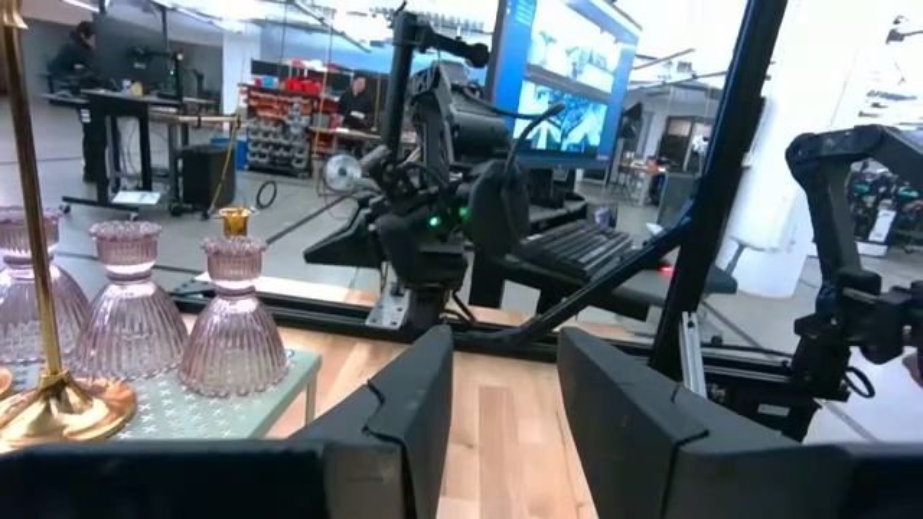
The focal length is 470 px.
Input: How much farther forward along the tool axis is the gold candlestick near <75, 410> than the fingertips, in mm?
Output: 106 mm along the approach axis.
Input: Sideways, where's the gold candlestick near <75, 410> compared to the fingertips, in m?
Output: Probably 0.217 m to the left.
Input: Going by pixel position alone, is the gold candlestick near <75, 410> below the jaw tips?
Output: Yes.
